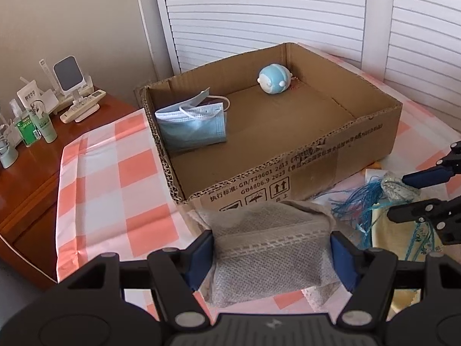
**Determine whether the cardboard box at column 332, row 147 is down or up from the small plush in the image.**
Down

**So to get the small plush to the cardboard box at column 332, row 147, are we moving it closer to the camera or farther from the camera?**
Closer

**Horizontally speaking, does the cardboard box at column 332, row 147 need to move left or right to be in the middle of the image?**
Left

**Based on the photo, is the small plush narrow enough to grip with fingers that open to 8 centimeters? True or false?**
True

